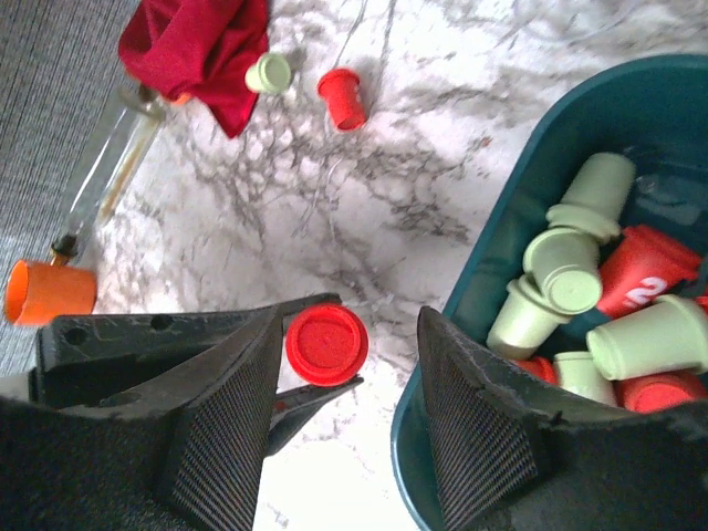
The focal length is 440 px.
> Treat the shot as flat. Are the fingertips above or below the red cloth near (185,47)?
The fingertips appear below the red cloth near (185,47) in the shot.
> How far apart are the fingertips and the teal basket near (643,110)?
My estimate: 18.2 centimeters.
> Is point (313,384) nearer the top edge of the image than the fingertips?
No.
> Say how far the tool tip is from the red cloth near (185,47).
About 39.6 centimeters from the red cloth.
